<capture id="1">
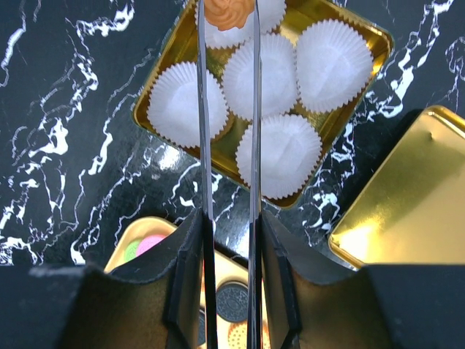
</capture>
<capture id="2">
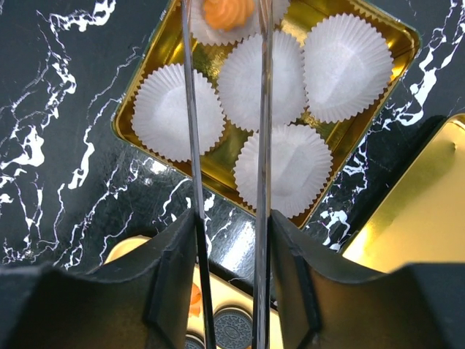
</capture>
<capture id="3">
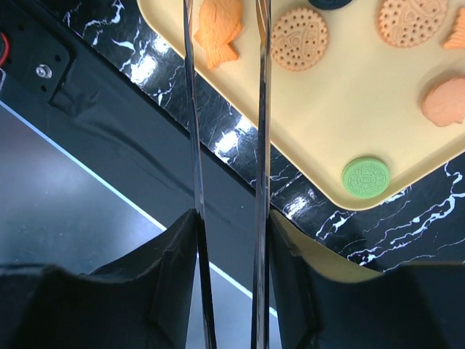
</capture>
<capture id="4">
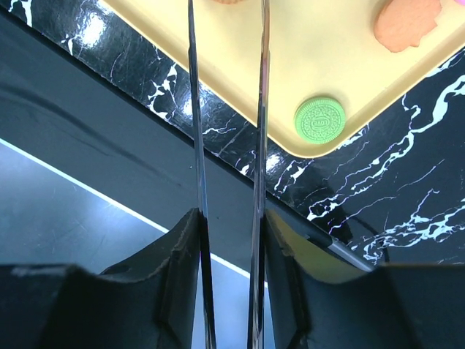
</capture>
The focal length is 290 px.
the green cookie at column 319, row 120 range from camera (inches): 10
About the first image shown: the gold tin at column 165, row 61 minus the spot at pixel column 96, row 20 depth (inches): -2
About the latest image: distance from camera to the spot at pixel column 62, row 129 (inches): 11
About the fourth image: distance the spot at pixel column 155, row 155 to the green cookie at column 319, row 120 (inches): 7
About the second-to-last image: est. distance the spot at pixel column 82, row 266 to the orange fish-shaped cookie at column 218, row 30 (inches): 16
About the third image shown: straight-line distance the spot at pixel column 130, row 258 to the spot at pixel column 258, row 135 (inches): 8
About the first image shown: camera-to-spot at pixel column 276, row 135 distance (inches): 11
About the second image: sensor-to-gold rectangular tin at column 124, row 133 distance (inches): 9
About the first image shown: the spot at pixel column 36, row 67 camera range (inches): 12
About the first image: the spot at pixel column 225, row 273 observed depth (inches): 12
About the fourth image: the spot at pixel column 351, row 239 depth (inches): 14
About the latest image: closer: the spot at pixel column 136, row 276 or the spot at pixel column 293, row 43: spot at pixel column 136, row 276
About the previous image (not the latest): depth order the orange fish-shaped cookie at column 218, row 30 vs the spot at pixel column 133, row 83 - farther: spot at pixel column 133, row 83
